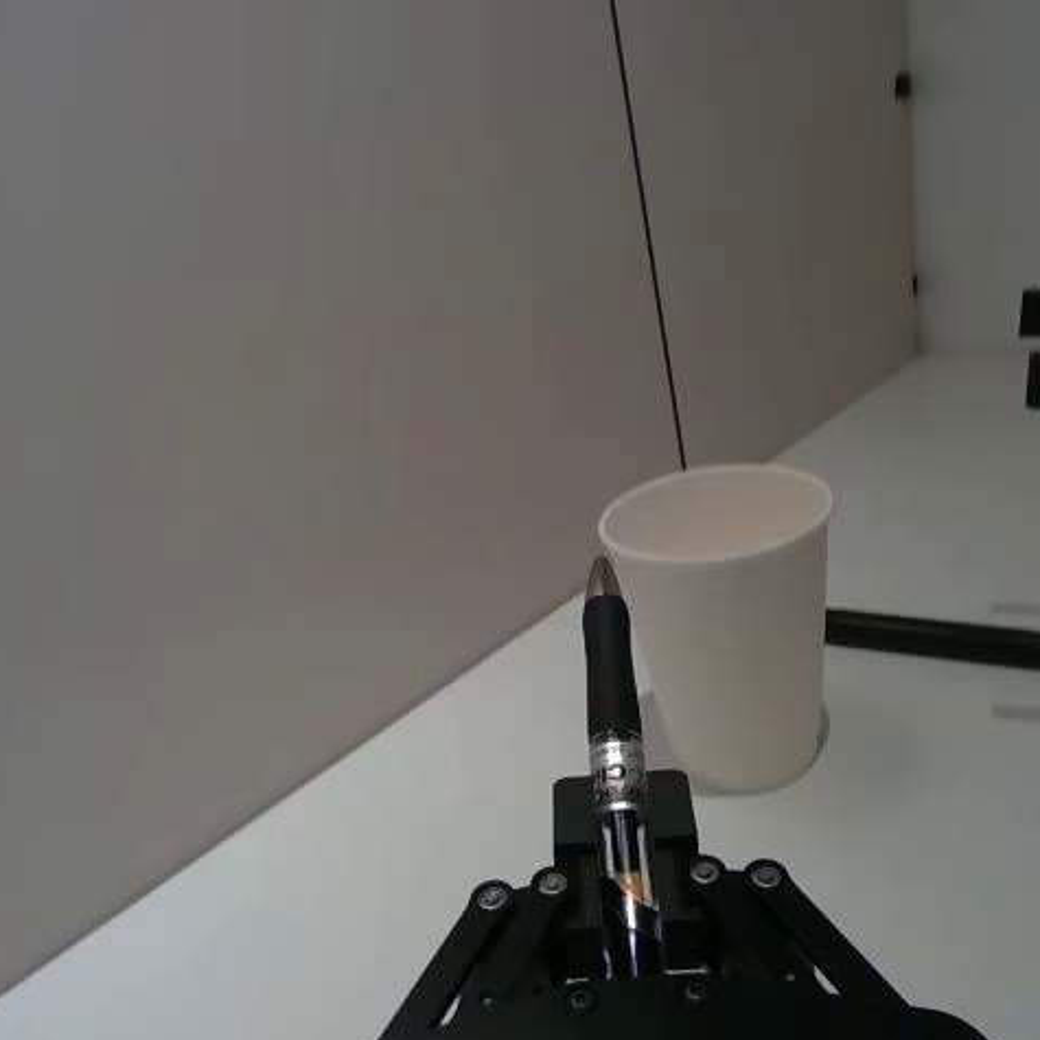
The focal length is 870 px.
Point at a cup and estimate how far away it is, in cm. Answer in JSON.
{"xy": [723, 625], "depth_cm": 29.8}
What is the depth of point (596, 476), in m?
0.531
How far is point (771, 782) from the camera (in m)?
0.334
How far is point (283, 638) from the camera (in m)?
0.383
